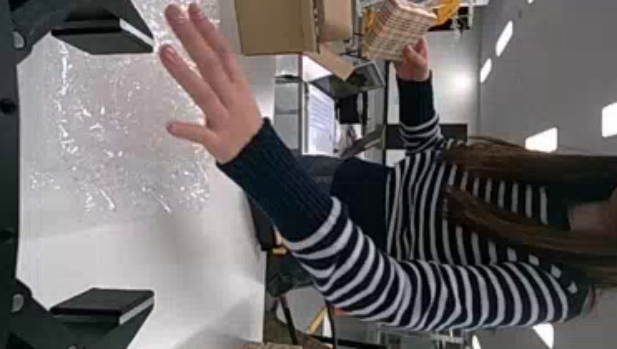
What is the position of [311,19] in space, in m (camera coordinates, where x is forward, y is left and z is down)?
(0.514, -0.005, -0.223)

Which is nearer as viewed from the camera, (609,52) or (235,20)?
(235,20)

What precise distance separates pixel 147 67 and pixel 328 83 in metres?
0.99

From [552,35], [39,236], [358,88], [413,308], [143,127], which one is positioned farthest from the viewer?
[552,35]

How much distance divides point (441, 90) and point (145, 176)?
7723mm

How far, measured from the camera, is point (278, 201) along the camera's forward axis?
15.58 inches

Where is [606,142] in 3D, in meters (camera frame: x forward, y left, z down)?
(2.998, -2.571, -0.280)

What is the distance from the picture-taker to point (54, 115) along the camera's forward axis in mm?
265

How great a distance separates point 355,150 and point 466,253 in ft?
3.79

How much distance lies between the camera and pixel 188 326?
457 mm

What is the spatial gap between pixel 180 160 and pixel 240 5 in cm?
27.9

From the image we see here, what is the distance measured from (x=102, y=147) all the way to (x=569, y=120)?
4.54 metres

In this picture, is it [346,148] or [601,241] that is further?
[346,148]

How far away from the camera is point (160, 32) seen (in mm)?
371

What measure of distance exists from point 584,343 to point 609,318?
0.54 m

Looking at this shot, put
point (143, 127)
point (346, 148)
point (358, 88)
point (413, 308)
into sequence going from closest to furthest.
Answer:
point (143, 127)
point (413, 308)
point (358, 88)
point (346, 148)

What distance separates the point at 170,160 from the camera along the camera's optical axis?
1.279ft

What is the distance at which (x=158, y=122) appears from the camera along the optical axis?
371mm

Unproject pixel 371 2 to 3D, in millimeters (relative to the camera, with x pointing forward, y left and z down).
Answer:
(5174, -921, -2508)

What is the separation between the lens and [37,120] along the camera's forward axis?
0.834ft

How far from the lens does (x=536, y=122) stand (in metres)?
4.63

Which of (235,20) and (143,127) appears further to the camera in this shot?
(235,20)

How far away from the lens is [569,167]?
666 mm
